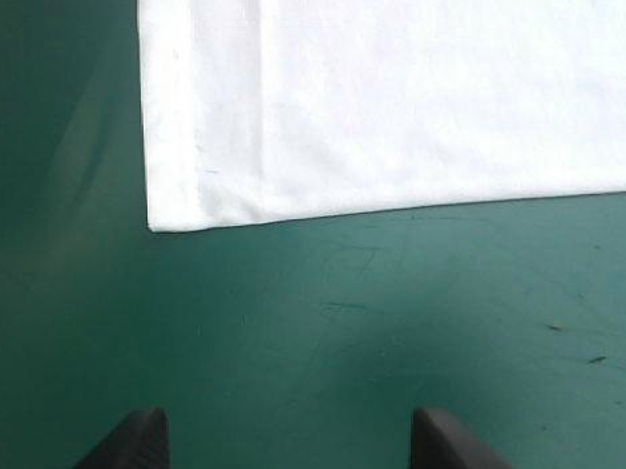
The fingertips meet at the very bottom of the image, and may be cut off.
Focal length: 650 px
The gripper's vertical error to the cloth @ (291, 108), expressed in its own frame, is 0.04 metres up.
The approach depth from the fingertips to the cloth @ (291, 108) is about 0.18 metres.
